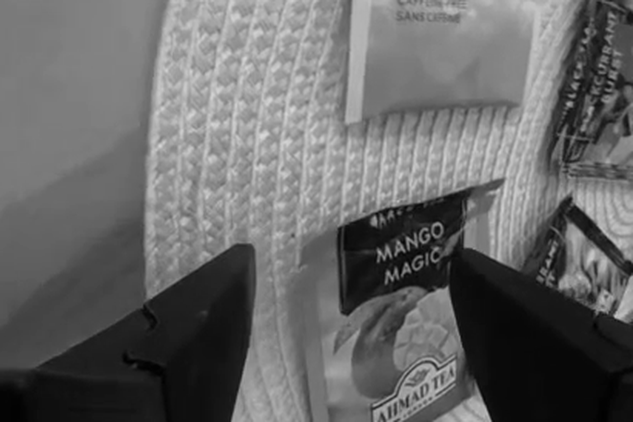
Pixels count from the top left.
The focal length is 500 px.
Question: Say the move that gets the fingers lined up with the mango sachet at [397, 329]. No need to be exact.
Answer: Shift 0.01 m right and 0.03 m down.

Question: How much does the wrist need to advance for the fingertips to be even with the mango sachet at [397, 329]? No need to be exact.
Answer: About 0.02 m, forward only.

